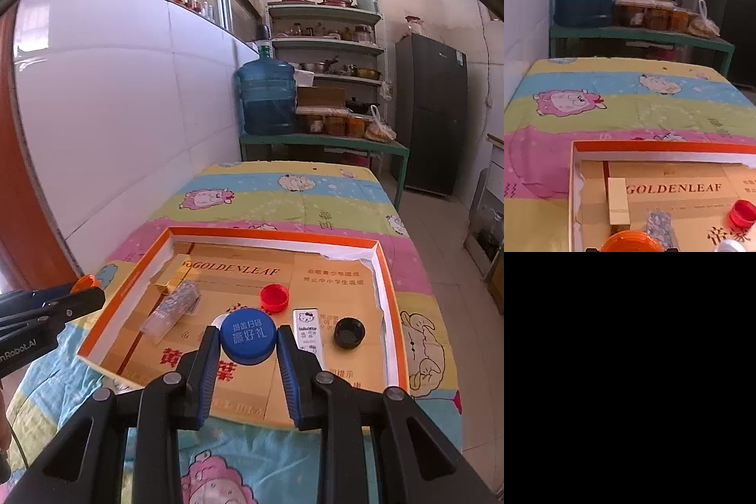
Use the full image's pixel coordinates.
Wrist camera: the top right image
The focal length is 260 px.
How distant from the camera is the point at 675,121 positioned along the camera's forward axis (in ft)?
1.38

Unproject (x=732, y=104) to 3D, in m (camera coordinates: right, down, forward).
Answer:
(0.212, -0.054, 0.528)

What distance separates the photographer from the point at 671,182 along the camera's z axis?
0.940ft

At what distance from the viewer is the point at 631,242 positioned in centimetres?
11.0

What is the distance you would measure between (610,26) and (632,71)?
57.9 cm

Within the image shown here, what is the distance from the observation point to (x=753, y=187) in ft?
0.98

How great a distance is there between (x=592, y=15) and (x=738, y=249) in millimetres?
1058

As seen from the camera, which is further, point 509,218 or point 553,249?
point 509,218

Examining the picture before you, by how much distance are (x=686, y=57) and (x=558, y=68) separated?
2008 millimetres

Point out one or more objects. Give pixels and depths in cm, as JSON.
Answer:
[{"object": "orange-rimmed cardboard tray", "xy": [681, 146], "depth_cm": 30.6}, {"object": "cartoon-print tablecloth", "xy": [622, 113], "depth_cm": 41.8}]

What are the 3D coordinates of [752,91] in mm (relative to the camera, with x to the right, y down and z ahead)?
(1131, -370, 2289)

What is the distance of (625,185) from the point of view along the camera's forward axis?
274 mm

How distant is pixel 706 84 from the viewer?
23.97 inches

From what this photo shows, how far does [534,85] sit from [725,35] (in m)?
1.93

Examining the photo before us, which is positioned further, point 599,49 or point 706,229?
point 599,49

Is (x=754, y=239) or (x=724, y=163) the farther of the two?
(x=724, y=163)

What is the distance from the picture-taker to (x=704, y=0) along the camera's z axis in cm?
211.2

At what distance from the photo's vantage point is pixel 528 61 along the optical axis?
62.0 centimetres
